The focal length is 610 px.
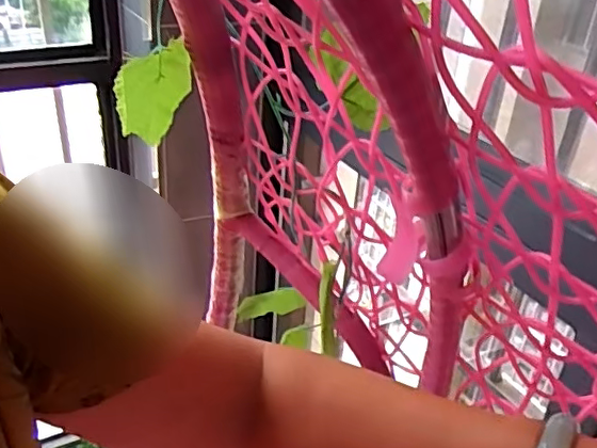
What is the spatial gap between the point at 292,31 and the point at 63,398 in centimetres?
20.1

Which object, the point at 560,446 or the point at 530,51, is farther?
the point at 560,446

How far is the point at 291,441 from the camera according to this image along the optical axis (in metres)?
0.32

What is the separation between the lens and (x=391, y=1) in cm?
17.5

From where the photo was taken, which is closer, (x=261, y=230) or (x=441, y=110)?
(x=441, y=110)

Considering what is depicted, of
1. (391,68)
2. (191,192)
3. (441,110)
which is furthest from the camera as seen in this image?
(191,192)

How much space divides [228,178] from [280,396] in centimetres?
20.5

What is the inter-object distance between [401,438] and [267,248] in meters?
0.23

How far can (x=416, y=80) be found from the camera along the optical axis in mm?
210

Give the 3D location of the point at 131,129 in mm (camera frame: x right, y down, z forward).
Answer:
(-104, -59, 376)

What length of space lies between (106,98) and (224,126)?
65.5cm

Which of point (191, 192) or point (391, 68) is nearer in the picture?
point (391, 68)

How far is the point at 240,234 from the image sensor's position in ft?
1.76

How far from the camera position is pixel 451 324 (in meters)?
0.36

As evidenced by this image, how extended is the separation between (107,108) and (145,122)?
27.79 inches

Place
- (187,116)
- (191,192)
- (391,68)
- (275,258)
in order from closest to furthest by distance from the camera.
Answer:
(391,68), (275,258), (187,116), (191,192)

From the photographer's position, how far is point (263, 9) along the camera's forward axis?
0.999ft

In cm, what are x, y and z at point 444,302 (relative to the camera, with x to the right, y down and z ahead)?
(8.2, 4.4, 34.5)

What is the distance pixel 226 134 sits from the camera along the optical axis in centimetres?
44.6

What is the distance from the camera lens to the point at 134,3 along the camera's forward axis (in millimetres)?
856

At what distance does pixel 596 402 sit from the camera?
1.045 feet

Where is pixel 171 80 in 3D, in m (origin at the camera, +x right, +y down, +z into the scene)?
(-0.082, -0.092, 0.389)

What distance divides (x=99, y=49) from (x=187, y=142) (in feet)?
0.70
